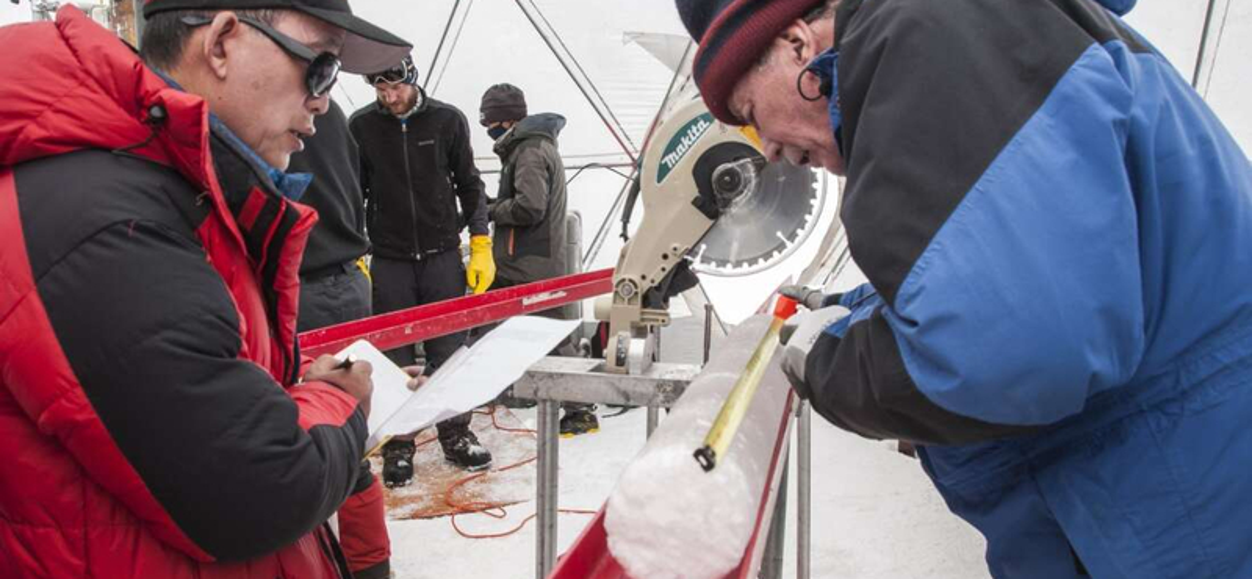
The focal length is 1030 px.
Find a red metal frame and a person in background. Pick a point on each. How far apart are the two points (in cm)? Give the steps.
Red metal frame: at (457, 315), depth ≈ 348.4 cm
Person in background: at (421, 232), depth ≈ 428.9 cm
Offset across the image ≈ 43.2 cm
Depth offset = 428.9 - 348.4 = 80.5 cm
Distance = √(offset across the image² + depth offset²) = √(43.2² + 80.5²) = 91.4 cm
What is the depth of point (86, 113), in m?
1.584
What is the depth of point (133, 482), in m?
1.582
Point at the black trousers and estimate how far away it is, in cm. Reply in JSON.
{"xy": [421, 293], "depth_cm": 435.2}
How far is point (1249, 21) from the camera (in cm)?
367.2
